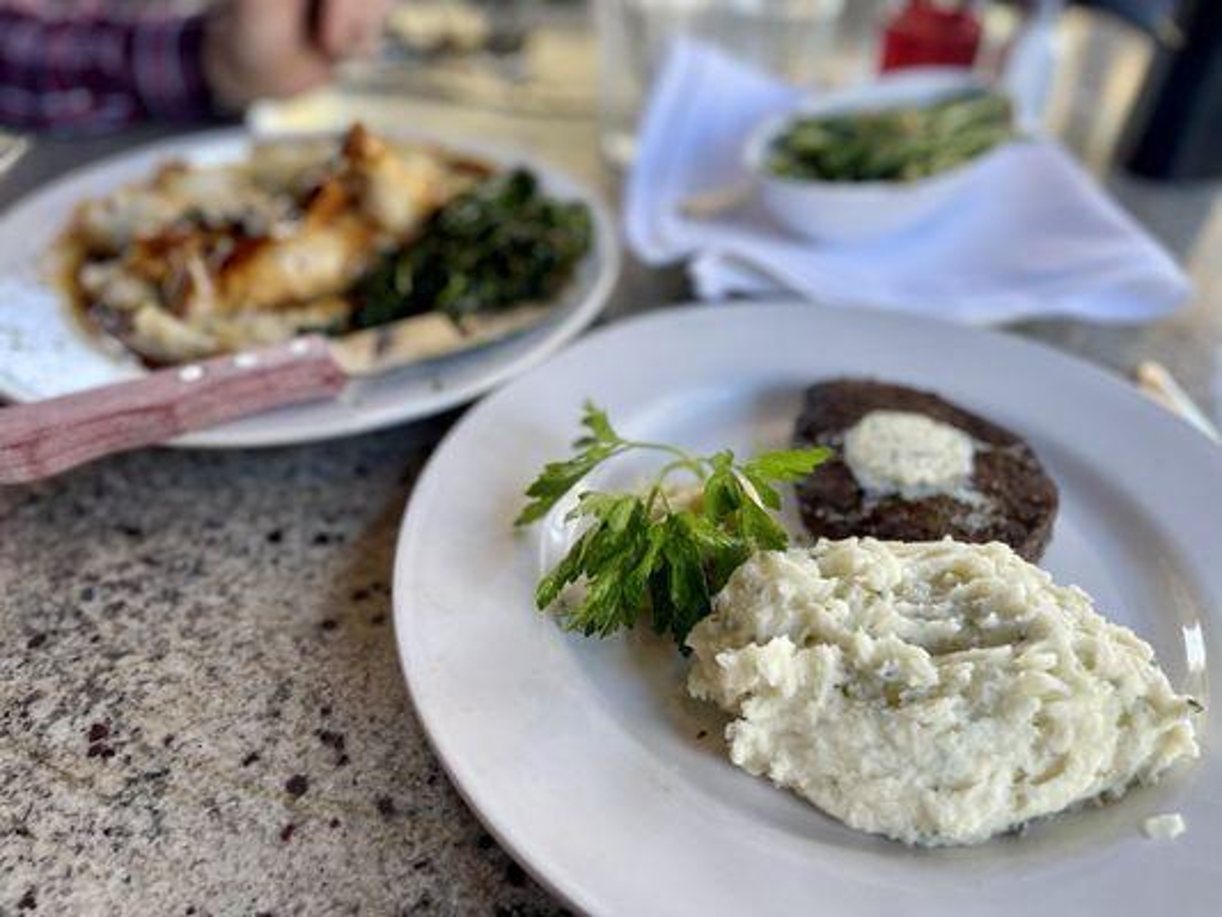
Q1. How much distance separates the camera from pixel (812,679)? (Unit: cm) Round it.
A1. roughly 45cm

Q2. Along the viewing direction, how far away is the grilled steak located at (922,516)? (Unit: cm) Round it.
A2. roughly 53cm

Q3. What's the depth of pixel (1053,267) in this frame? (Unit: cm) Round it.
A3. roughly 70cm

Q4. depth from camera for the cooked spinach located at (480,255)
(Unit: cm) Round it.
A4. roughly 66cm

